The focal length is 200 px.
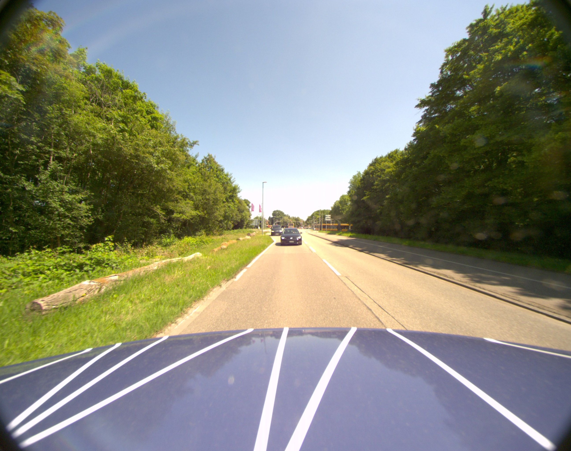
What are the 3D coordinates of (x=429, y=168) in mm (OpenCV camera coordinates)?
(13375, -5568, 18803)

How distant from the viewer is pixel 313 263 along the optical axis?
8.54 metres

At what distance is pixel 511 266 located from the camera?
807 centimetres

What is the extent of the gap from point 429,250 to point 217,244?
49.8 ft

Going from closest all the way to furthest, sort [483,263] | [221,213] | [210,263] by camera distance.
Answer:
[210,263] → [483,263] → [221,213]

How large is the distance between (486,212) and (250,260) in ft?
57.3

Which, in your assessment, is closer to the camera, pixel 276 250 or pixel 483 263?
pixel 483 263

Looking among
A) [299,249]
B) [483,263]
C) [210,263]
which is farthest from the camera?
[299,249]

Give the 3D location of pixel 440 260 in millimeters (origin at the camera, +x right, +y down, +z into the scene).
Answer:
(7267, 1563, 9462)

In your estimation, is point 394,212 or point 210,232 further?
point 394,212

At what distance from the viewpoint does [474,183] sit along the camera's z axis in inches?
423

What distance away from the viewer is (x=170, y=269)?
21.2ft

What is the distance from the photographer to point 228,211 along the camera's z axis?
3054 centimetres

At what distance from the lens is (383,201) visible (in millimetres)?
36776

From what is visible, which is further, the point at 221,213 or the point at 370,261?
the point at 221,213

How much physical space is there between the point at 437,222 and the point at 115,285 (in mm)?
24838

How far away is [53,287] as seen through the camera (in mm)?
4353

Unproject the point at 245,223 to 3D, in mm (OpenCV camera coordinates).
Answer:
(-9506, -932, 45929)

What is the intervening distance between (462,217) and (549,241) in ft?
21.3

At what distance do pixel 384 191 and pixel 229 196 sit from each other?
2931 cm

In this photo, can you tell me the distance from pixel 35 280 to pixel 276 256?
8.33 metres

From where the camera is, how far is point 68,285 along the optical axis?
4.56 metres

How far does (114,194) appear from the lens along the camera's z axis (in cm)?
1148
